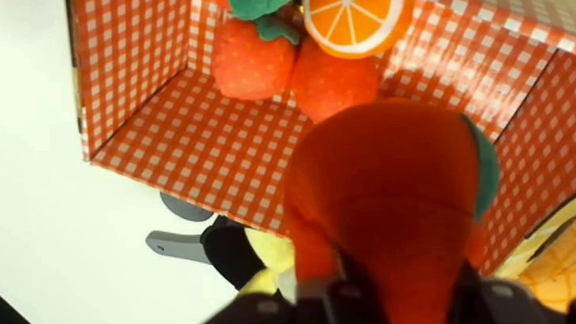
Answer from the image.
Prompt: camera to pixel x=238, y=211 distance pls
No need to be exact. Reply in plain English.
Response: Its depth is about 36 cm.

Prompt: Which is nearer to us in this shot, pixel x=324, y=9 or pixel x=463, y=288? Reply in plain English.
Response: Pixel x=463, y=288 is nearer.

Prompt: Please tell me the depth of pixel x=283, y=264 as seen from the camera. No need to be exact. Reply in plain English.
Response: About 40 cm from the camera.

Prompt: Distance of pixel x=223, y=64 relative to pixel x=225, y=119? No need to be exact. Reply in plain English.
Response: Roughly 6 cm in a straight line.

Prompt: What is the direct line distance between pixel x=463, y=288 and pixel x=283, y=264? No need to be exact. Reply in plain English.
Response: ~28 cm

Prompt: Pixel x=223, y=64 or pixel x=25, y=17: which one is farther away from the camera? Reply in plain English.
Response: Pixel x=25, y=17, it's more distant.

